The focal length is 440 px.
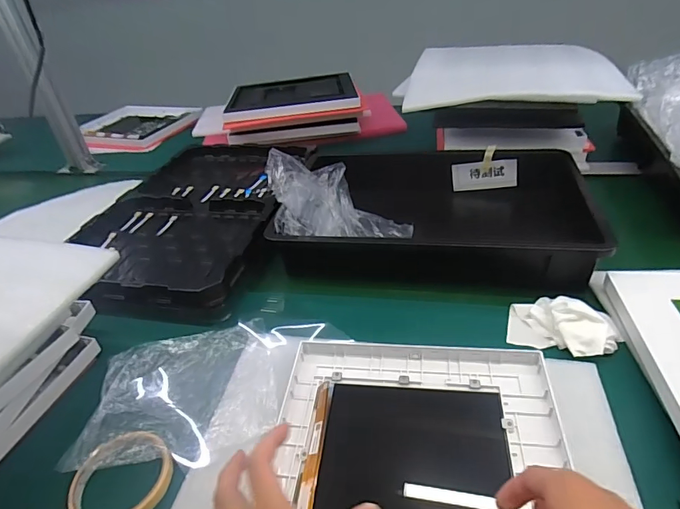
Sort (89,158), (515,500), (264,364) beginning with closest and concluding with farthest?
(515,500) → (264,364) → (89,158)

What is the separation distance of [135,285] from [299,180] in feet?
0.89

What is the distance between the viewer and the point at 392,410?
0.91 meters

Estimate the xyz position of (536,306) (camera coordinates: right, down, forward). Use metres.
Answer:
(0.229, 0.060, 0.511)

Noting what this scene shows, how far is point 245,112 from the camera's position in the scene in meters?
0.94

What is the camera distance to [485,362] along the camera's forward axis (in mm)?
453

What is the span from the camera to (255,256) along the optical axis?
60.7 cm

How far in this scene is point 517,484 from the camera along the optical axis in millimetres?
300

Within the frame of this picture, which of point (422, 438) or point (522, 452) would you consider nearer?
point (522, 452)

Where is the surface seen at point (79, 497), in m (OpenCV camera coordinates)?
(-0.236, 0.221, 0.397)

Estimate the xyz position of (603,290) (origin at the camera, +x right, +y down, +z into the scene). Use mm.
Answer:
(317, 44, 526)

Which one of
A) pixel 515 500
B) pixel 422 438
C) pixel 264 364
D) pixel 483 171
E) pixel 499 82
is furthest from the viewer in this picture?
pixel 422 438

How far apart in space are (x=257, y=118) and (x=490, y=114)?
0.49 metres

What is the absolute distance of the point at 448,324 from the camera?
0.64 metres

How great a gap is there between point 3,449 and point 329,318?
39.0 centimetres

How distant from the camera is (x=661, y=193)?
707mm

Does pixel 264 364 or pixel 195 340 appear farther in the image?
pixel 195 340

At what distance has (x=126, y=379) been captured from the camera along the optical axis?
0.50 meters

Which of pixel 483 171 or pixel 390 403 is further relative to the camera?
pixel 390 403

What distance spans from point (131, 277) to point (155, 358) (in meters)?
0.13

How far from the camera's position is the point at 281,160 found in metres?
0.67

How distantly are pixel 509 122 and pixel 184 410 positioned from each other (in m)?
0.63

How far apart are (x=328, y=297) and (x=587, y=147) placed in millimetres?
542
